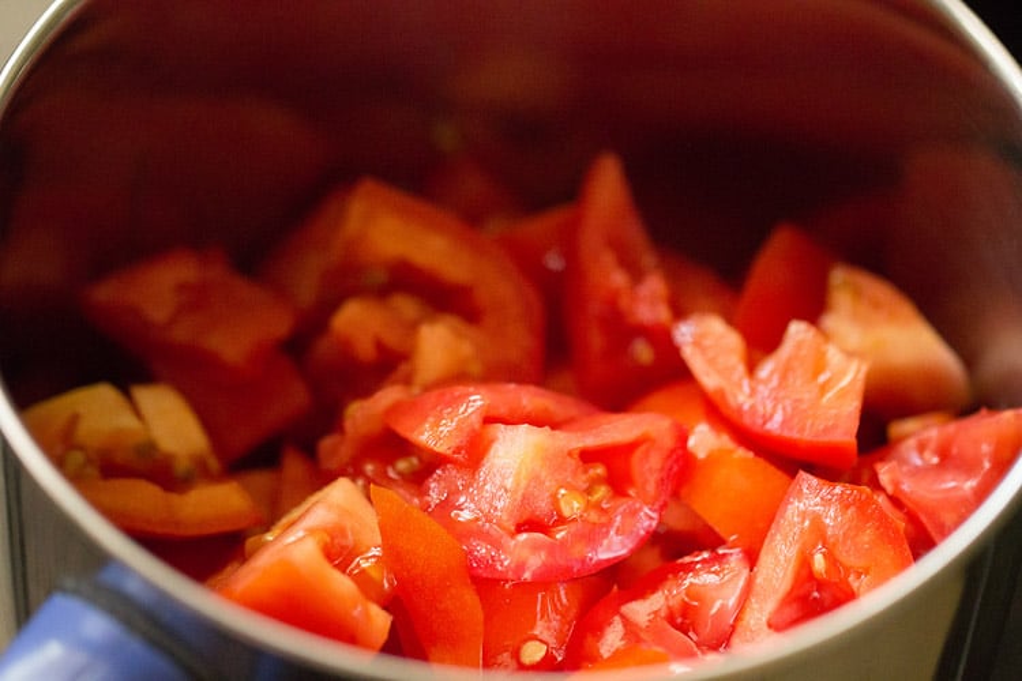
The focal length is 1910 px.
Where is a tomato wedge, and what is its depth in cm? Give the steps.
Pixel: (544, 478)
Edges: (408, 440), (669, 495)
Apparent size = √((669 - 408)² + (495 - 440)²) = 267 px
Actual size ≈ 4.9 cm
Depth = focal length × actual size / apparent size = 1910 × 4.9 / 267 = 35.1 cm
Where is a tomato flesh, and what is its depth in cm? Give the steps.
Pixel: (780, 388)
Edges: (675, 330), (856, 431)
Apparent size = √((856 - 675)² + (431 - 330)²) = 207 px
Actual size ≈ 4.1 cm
Depth = focal length × actual size / apparent size = 1910 × 4.1 / 207 = 37.8 cm
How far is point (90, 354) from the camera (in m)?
0.403
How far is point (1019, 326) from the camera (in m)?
0.385
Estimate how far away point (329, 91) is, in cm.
42.4
